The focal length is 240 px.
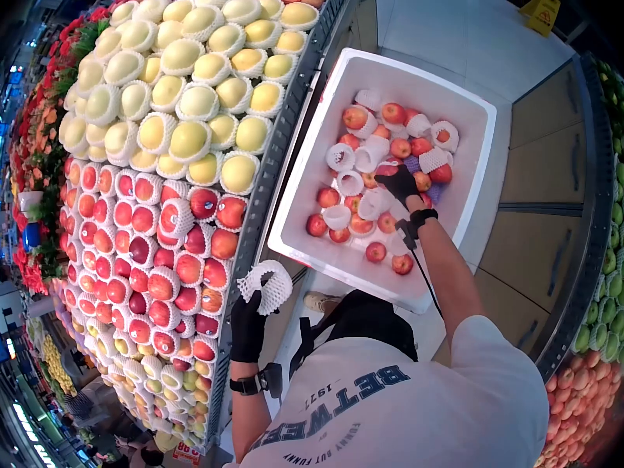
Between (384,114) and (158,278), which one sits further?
(384,114)

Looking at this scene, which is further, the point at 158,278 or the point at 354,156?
the point at 354,156

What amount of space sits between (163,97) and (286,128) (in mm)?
318

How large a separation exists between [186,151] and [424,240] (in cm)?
52.8

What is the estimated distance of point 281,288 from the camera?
17.50 inches

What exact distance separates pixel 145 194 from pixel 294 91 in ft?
1.483

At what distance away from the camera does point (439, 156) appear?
2.135ft

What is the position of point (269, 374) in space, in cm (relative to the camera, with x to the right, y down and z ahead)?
(-7.8, 26.5, 39.5)

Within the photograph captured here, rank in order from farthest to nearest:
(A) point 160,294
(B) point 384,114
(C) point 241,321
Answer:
(B) point 384,114 → (A) point 160,294 → (C) point 241,321

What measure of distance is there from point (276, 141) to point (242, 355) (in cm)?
47.7

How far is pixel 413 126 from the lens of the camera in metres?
0.672

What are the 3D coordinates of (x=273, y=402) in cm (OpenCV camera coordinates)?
(-7.4, 33.7, 39.4)

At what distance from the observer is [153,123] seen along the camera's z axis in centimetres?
40.5

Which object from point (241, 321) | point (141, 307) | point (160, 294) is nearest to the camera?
point (241, 321)

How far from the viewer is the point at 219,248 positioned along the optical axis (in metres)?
0.545

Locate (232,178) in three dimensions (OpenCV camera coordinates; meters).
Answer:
(-0.178, -0.128, 0.515)

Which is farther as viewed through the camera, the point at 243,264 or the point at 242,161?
the point at 243,264

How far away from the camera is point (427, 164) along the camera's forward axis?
66.3 cm

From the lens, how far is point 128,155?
0.422m

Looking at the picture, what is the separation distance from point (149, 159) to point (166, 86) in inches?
7.16

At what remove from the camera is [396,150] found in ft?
2.308

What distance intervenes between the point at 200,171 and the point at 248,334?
14.61 inches

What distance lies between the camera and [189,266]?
0.545 m
